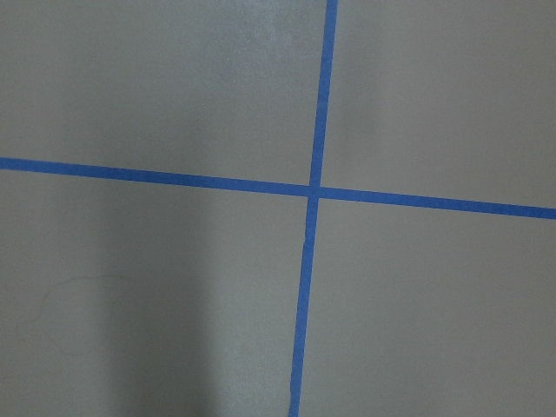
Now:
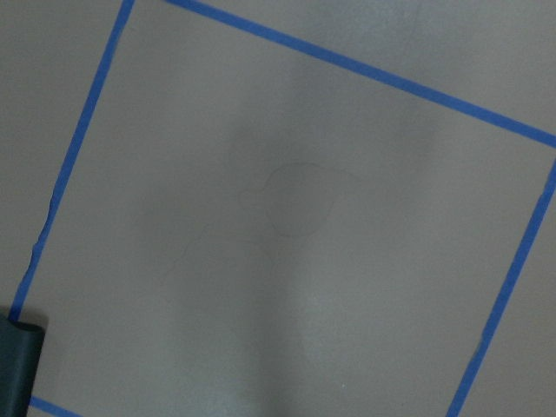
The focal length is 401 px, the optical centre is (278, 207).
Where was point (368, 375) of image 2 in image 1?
out of view
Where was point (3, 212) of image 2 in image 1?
out of view
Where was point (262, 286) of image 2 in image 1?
out of view
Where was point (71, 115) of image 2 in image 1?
out of view
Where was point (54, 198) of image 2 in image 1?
out of view
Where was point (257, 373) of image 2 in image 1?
out of view
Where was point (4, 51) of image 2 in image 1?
out of view
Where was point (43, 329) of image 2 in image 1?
out of view
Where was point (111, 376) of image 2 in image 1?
out of view
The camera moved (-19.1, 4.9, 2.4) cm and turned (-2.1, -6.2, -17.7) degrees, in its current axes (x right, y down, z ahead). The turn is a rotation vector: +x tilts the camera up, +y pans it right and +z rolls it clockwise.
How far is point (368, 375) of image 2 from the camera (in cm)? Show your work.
Match in image 1: out of view, so can't triangulate
Estimated depth ~ 35.4 cm
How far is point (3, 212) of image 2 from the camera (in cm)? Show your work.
Match in image 1: out of view, so can't triangulate
Estimated depth ~ 36.3 cm
